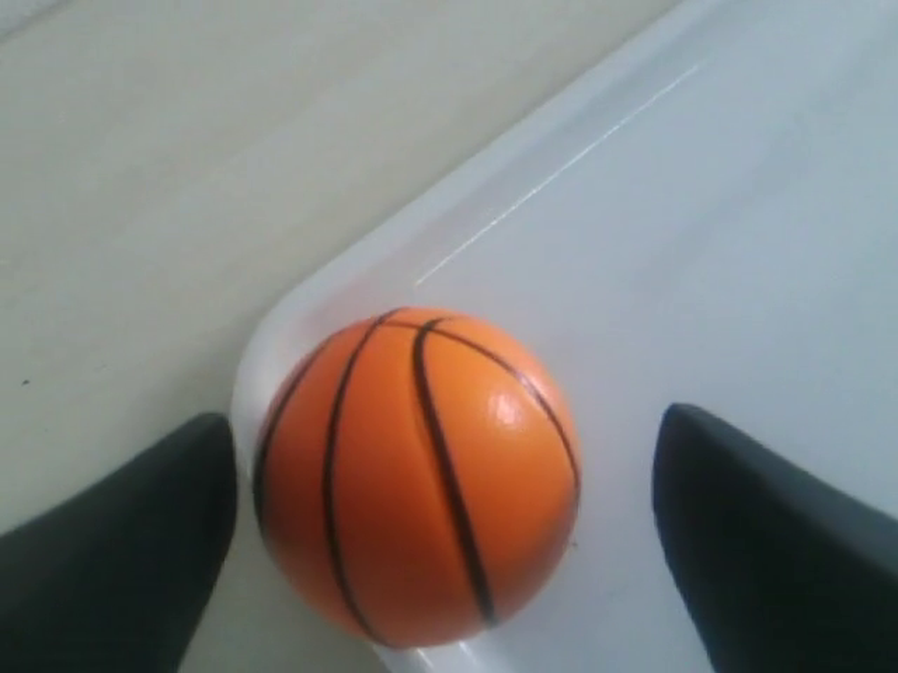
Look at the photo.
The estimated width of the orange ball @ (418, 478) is 5.3 centimetres.
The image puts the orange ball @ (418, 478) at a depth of 10.3 centimetres.
